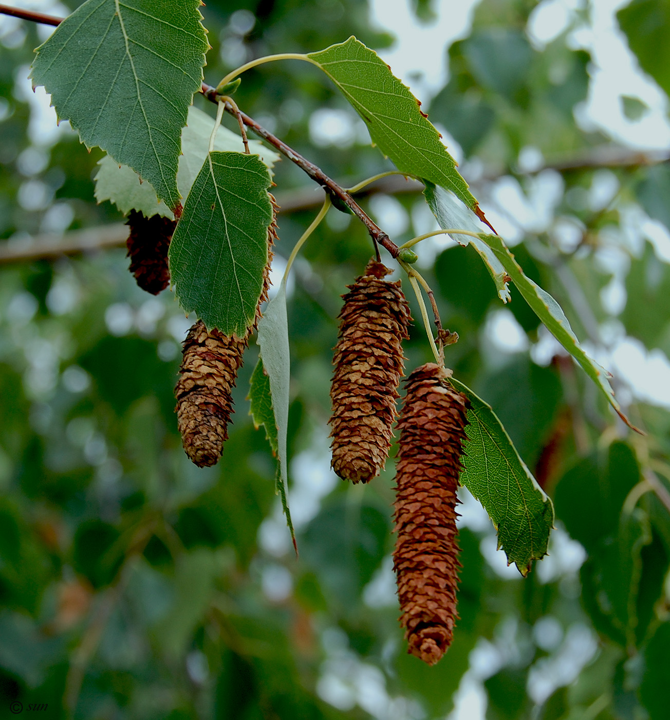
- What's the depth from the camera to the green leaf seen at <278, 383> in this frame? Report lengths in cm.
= 13.4
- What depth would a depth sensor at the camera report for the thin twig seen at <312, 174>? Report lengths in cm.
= 14.0
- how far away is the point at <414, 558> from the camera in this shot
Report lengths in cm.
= 13.3
